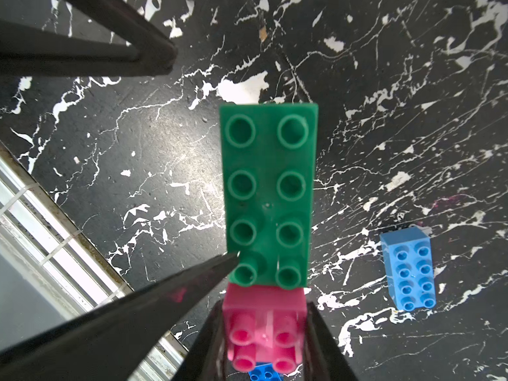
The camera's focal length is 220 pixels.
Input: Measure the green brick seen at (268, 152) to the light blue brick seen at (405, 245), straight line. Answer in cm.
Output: 16.7
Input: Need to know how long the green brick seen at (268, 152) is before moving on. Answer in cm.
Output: 6.1
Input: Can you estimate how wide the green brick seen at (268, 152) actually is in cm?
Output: 3.0
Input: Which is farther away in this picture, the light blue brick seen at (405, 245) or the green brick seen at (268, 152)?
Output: light blue brick
